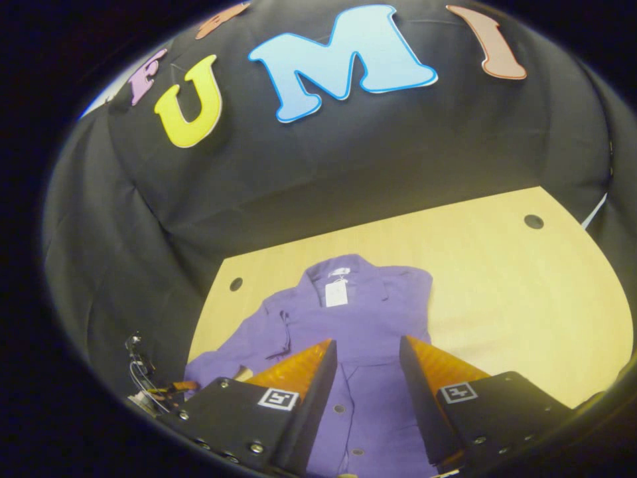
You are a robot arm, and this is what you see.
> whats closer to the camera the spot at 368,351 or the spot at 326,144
spot at 368,351
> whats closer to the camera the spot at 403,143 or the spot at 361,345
spot at 361,345
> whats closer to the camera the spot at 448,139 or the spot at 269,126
spot at 448,139
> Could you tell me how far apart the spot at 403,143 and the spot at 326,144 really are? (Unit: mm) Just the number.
177
